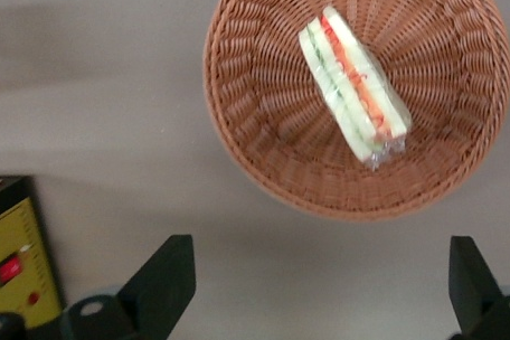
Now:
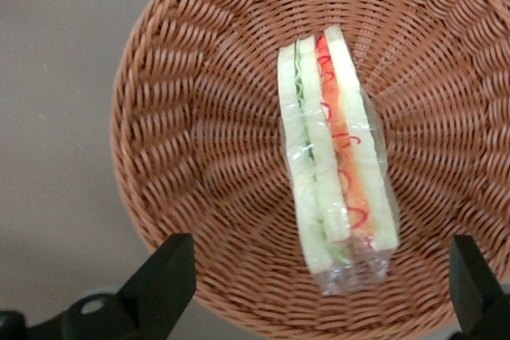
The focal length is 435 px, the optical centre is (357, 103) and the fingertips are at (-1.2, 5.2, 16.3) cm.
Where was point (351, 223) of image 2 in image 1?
[375, 126]
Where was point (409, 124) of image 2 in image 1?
[402, 53]
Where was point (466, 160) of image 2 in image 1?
[451, 64]
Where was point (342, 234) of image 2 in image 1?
[372, 134]
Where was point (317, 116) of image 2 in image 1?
[336, 70]
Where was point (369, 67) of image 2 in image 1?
[361, 25]
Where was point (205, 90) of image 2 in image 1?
[259, 77]
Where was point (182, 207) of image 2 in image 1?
[273, 158]
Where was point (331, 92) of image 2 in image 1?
[340, 51]
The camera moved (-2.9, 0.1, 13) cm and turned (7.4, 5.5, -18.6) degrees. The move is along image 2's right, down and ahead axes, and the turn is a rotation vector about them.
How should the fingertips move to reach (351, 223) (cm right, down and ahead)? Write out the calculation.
Match in image 1: (375, 126)
Lens distortion: small
With the camera's turn undone = (375, 126) rotated by (-7.4, -5.5, 18.6) degrees = (316, 180)
Shift in y = 180 - 223 = -43 px
Pixels from centre = 180 - 103 = 77 px
Depth = (focal length × move down - pixels from centre × move ahead) / shift = (435 × 0.1 - 77 × 13) / (-43) = (43.5 - 1001) / (-43) = -957.5 / (-43) = 22.3 cm
Right of the camera = (x - centre x) × depth / focal length = (351 - 357) × 22.3 / 435 = -0.3 cm
Down from the camera = (y - centre y) × depth / focal length = (223 - 103) × 22.3 / 435 = 6.2 cm
Offset = (right, down, depth) - fingertips = (-0.3, 6.2, 22.3) - (-1.2, 5.2, 16.3) = (0.9, 1.0, 6.0) cm
Between the fingers? no
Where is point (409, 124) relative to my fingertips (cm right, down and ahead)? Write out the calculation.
Match in image 1: (402, 53)
Lens distortion: small
With the camera's turn undone = (402, 53) rotated by (-7.4, -5.5, 18.6) degrees = (365, 119)
Shift in x = 365 - 409 = -44 px
Pixels from centre = 365 - 357 = 8 px
Depth = (focal length × move right - pixels from centre × move ahead) / shift = (435 × (-2.9) - 8 × 13) / (-44) = (-1261.5 - 104) / (-44) = -1365.5 / (-44) = 31.0 cm
Right of the camera = (x - centre x) × depth / focal length = (409 - 357) × 31.0 / 435 = 3.7 cm
Down from the camera = (y - centre y) × depth / focal length = (124 - 103) × 31.0 / 435 = 1.5 cm
Offset = (right, down, depth) - fingertips = (3.7, 1.5, 31.0) - (-1.2, 5.2, 16.3) = (4.9, -3.7, 14.7) cm
Between the fingers? no
